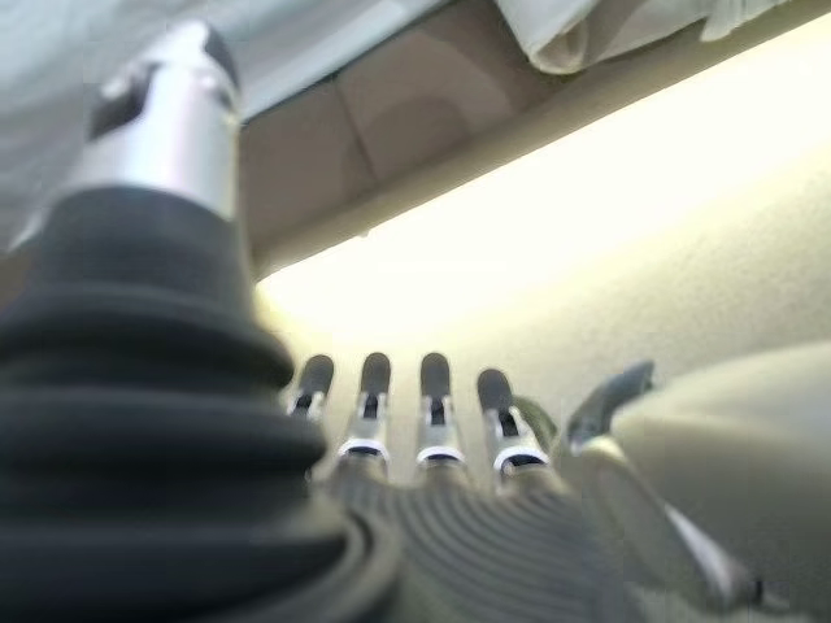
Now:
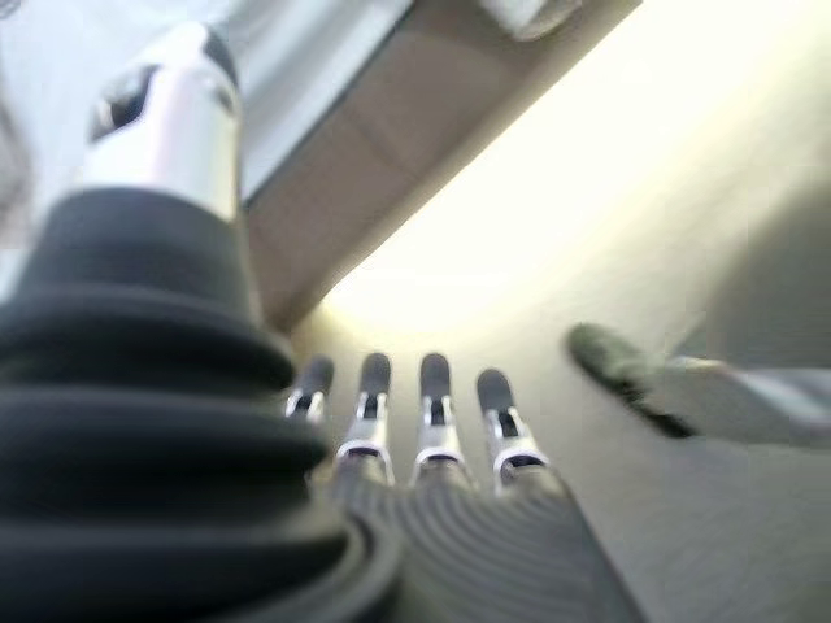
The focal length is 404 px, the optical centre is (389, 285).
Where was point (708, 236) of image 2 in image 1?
[674, 341]
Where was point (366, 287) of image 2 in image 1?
[309, 289]
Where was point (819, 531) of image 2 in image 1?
out of view
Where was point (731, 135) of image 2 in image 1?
[724, 243]
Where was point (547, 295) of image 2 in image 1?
[491, 353]
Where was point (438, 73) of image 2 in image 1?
[438, 79]
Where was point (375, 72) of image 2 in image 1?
[376, 59]
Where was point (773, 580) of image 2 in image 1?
out of view
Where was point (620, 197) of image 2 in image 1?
[594, 274]
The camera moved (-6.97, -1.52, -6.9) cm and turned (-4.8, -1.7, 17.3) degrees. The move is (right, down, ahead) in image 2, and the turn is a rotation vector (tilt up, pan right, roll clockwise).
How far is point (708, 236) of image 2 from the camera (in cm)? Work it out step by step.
In image 1: (674, 341)
Lens distortion: too large to triangulate
Estimated depth ≈ 55.4 cm
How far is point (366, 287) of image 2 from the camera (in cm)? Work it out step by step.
In image 1: (309, 289)
Lens distortion: small
With the camera's turn undone = (309, 289) rotated by (4.8, 1.7, -17.3) degrees = (321, 277)
Parallax in x = 321 - 366 = -45 px
Pixels from centre = 321 - 389 = -68 px
Depth = (focal length · move right - pixels from centre · move ahead) / parallax = (404 · (-6.97) - (-68) · (-6.9)) / (-45) = (-2815.88 - 469.2) / (-45) = -3285.08 / (-45) = 73.0 cm
